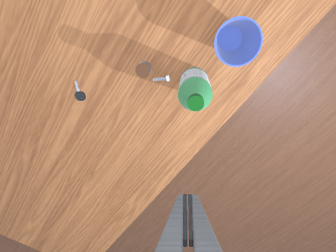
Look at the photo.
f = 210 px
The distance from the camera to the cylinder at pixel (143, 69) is 473 mm.
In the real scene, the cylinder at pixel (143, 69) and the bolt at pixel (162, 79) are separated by 51 mm, point to point.
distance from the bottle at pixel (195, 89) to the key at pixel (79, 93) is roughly 320 mm
